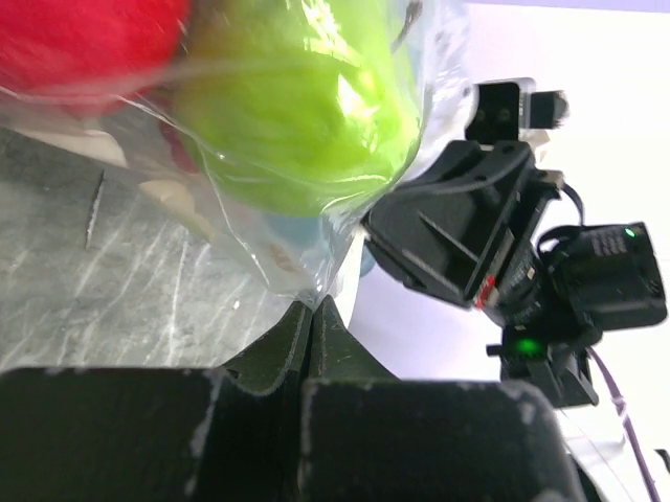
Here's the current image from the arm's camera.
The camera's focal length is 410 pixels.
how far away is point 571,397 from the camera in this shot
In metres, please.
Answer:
0.314 m.
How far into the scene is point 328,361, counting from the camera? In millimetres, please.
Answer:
84 mm.
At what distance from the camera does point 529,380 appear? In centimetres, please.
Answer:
31.0 cm.
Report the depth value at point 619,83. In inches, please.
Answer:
28.7 in.
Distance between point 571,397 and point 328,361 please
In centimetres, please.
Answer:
30.9 cm.
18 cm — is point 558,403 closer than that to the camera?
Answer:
No.
